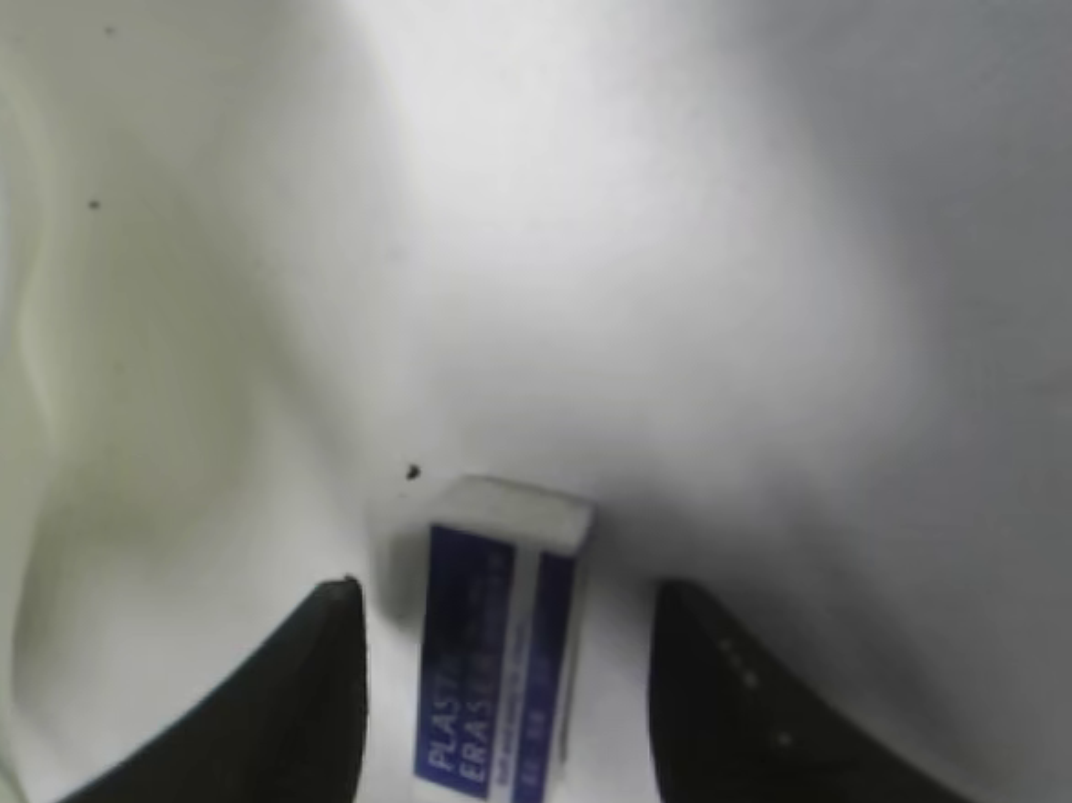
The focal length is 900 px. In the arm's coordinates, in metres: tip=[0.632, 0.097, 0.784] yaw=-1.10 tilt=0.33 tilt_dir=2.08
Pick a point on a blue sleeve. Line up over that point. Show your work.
Blue sleeve: pixel (502, 677)
Spot straight below the gripper: (508, 634)
Offset right in the image ≈ -0.001 m
Offset up in the image ≈ -0.007 m
Image right, in the arm's axes = (cos(yaw), sin(yaw)) = (cos(-1.10), sin(-1.10)) = (0.454, -0.891)
Image up, in the arm's axes = (-sin(yaw), cos(yaw)) = (0.891, 0.454)
Move = offset right × image right + offset up × image up = -0.001 × (0.454, -0.891) + (-0.007) × (0.891, 0.454) = (-0.007, -0.002) m
New position = tip + move = (0.632, 0.097) + (-0.007, -0.002) = (0.625, 0.095) m
Length of the move = √((-0.007)² + (-0.002)²) = 0.007 m
Already lined up (within 0.02 m)? 0.007 < 0.02, so yes
